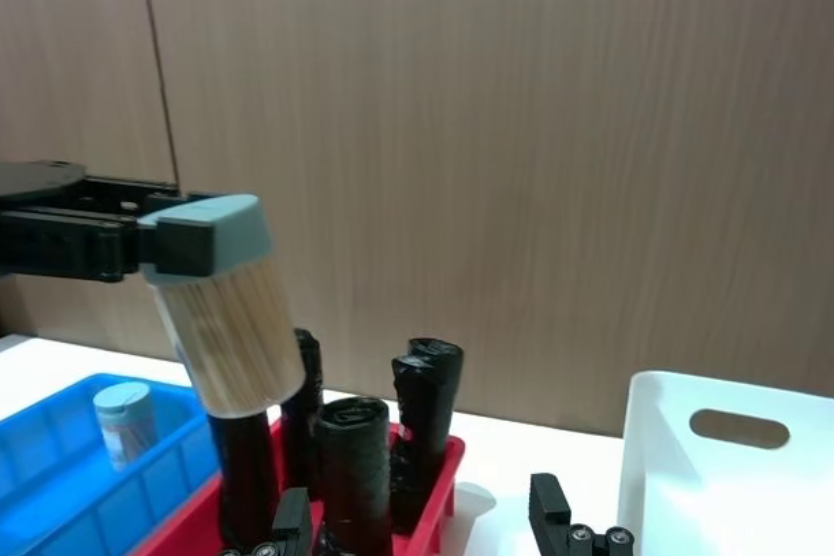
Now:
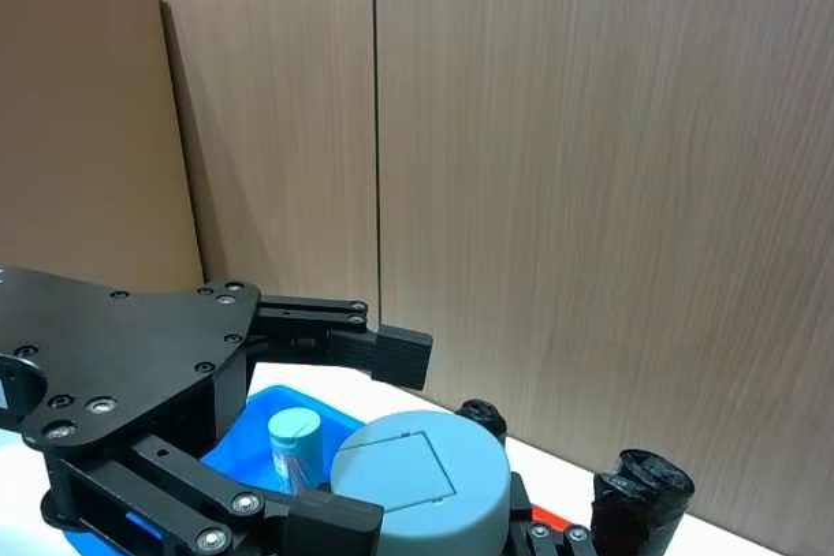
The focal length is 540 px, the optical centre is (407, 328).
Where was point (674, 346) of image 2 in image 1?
[449, 277]
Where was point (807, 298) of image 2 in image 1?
[528, 221]
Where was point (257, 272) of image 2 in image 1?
[55, 283]
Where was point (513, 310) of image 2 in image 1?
[319, 273]
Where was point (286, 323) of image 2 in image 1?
[110, 188]
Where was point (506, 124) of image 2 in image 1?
[288, 108]
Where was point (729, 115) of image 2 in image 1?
[454, 88]
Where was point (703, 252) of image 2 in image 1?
[455, 196]
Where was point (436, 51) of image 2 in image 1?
[217, 46]
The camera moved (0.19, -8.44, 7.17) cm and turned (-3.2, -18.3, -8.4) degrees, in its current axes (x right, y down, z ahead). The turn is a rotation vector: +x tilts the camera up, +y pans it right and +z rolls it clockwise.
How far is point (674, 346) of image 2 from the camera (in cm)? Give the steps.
Same point in image 1: (449, 277)
Lens distortion: small
Corrected for the turn = (449, 277) rotated by (3.2, 18.3, 8.4) degrees = (644, 261)
Disparity in y = 261 - 346 = -85 px
Pixels from centre = 261 - 328 = -67 px
Depth = (focal length · move down - pixels from centre · move ahead) / disparity = (540 · (-8.44) - (-67) · 7.17) / (-85) = (-4557.6 - (-480.39)) / (-85) = -4077.21 / (-85) = 48.0 cm
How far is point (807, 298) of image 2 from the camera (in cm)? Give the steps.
Same point in image 1: (528, 221)
Lens distortion: small
Corrected for the turn = (528, 221) rotated by (3.2, 18.3, 8.4) degrees = (753, 207)
Disparity in y = 207 - 298 = -91 px
Pixels from centre = 207 - 328 = -121 px
Depth = (focal length · move down - pixels from centre · move ahead) / disparity = (540 · (-8.44) - (-121) · 7.17) / (-91) = (-4557.6 - (-867.57)) / (-91) = -3690.03 / (-91) = 40.5 cm
